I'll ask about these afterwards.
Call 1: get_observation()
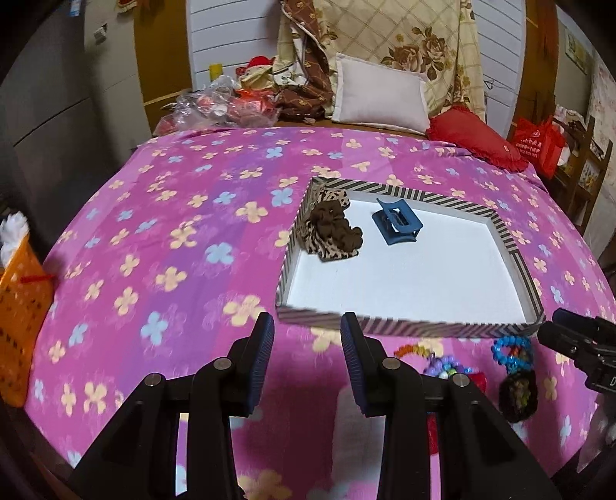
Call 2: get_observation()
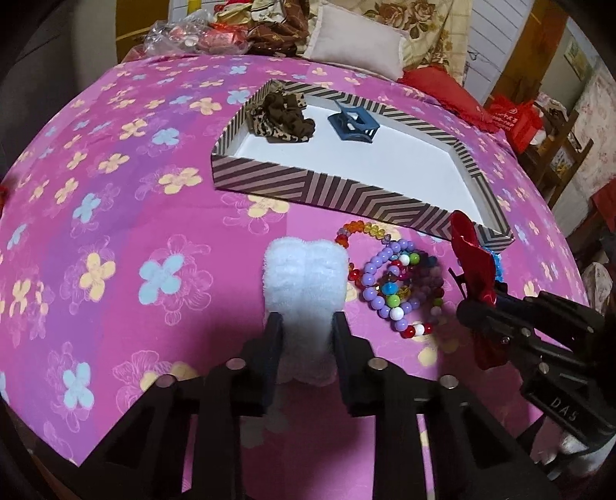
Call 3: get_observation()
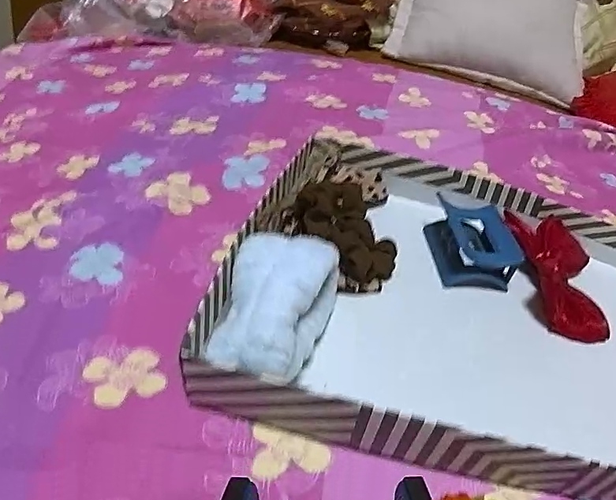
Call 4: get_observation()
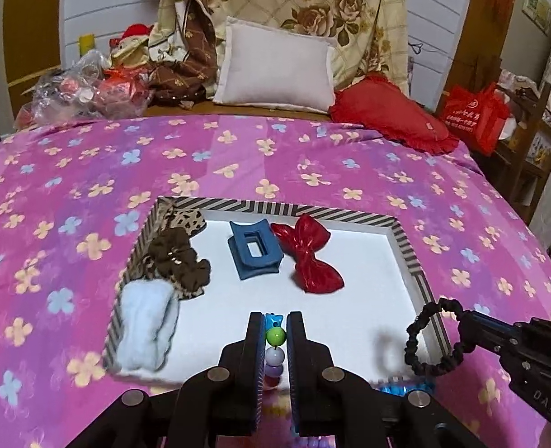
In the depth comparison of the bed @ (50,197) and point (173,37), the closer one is the bed @ (50,197).
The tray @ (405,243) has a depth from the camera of 341 millimetres.
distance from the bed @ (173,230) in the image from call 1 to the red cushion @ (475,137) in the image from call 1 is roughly 929 millimetres
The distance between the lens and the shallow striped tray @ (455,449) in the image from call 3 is 178 millimetres.
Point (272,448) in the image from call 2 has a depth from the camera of 104 millimetres.
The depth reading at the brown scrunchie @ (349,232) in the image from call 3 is 288 millimetres.
